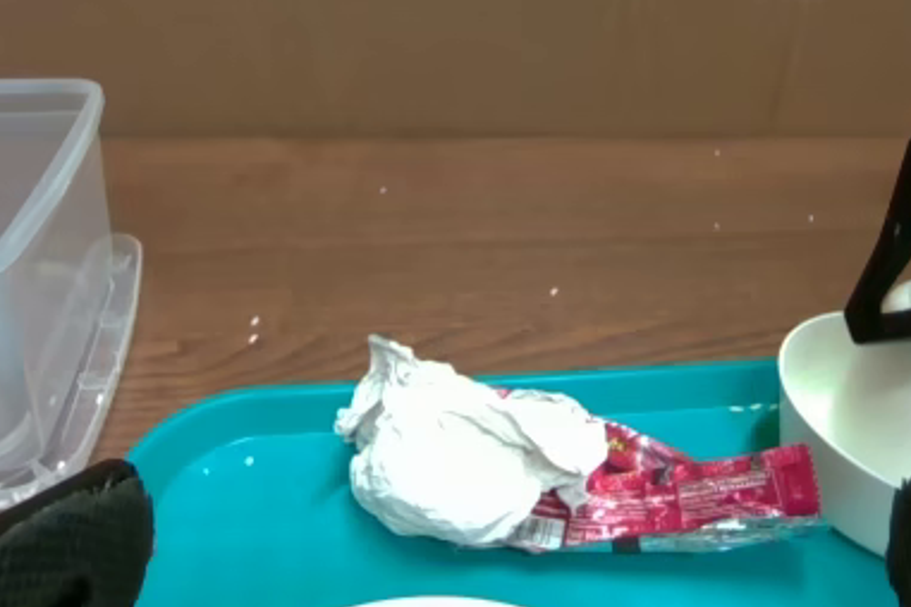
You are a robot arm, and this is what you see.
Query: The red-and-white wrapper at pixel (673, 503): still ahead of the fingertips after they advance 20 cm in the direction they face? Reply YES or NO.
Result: NO
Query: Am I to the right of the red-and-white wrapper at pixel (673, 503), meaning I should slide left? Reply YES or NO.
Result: NO
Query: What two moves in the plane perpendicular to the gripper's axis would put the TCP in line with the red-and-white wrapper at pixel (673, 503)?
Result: right: 5.4 cm; down: 14.0 cm
